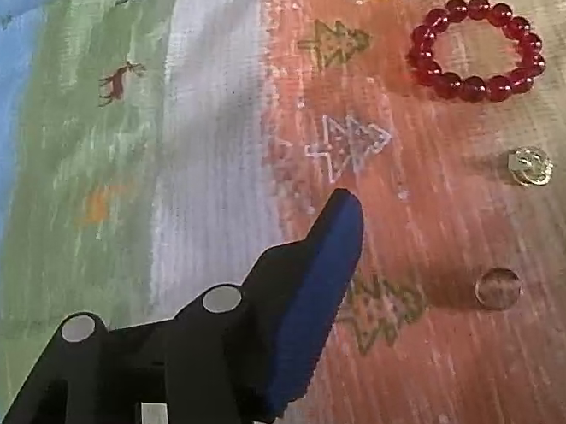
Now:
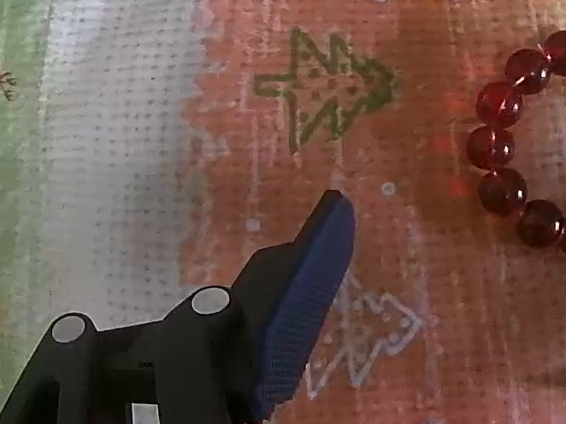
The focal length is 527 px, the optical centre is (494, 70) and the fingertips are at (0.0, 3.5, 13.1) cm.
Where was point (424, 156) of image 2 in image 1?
[387, 65]
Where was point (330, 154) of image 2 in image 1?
[340, 70]
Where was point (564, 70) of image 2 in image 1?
[458, 19]
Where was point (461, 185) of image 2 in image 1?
[407, 76]
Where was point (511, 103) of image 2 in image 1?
[430, 34]
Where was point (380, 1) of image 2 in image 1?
[360, 3]
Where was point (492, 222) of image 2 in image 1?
[425, 90]
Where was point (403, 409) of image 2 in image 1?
[384, 184]
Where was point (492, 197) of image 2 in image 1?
[424, 78]
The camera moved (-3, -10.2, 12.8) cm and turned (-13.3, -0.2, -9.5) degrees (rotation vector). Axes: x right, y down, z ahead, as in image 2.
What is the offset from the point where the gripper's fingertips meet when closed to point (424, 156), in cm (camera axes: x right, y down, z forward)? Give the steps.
In image 1: (387, 65)
Lens distortion: small
Corrected for the turn = (387, 65) rotated by (13.3, 0.2, 9.5) degrees = (398, -78)
Disparity in y = -78 - 156 = -234 px
Pixels from centre = -78 - 70 = -148 px
Depth = (focal length × move down - pixels from centre × move ahead) / disparity = (527 × (-10.2) - (-148) × 12.8) / (-234) = (-5375.4 - (-1894.4)) / (-234) = -3481 / (-234) = 14.9 cm
Right of the camera = (x - centre x) × depth / focal length = (424 - 494) × 14.9 / 527 = -2.0 cm
Down from the camera = (y - centre y) × depth / focal length = (156 - 70) × 14.9 / 527 = 2.4 cm
Offset = (right, down, depth) - fingertips = (-2.0, 2.4, 14.9) - (0.0, 3.5, 13.1) = (-2.0, -1.1, 1.8) cm
Would the fingertips close on that exact spot? no
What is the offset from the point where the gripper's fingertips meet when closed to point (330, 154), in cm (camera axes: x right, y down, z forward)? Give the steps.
In image 1: (340, 70)
Lens distortion: small
Corrected for the turn = (340, 70) rotated by (13.3, 0.2, 9.5) degrees = (349, -80)
Disparity in y = -80 - 154 = -234 px
Pixels from centre = -80 - 70 = -150 px
Depth = (focal length × move down - pixels from centre × move ahead) / disparity = (527 × (-10.2) - (-150) × 12.8) / (-234) = (-5375.4 - (-1920)) / (-234) = -3455.4 / (-234) = 14.8 cm
Right of the camera ≈ -4.8 cm
Down from the camera ≈ 2.5 cm
Offset = (right, down, depth) - fingertips = (-4.8, 2.5, 14.8) - (0.0, 3.5, 13.1) = (-4.8, -1.0, 1.7) cm
Would the fingertips close on that exact spot? no
